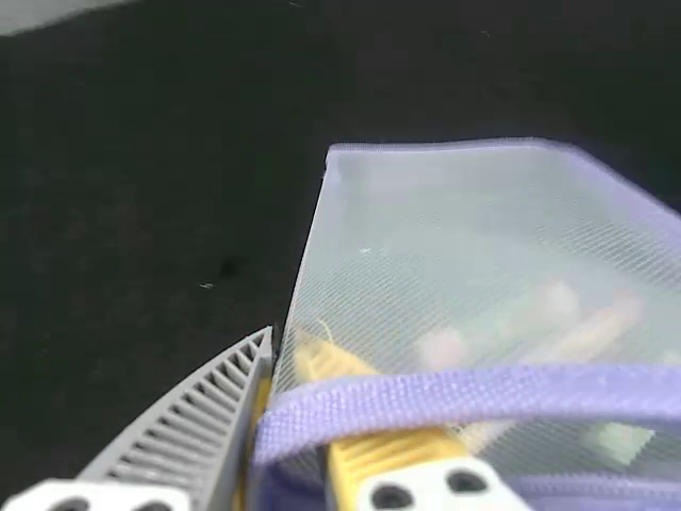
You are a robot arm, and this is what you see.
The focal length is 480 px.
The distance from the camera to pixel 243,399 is 103mm.
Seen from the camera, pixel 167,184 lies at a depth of 301mm.
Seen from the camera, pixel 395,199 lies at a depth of 267mm.
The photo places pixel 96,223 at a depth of 293mm.
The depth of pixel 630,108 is 301mm.
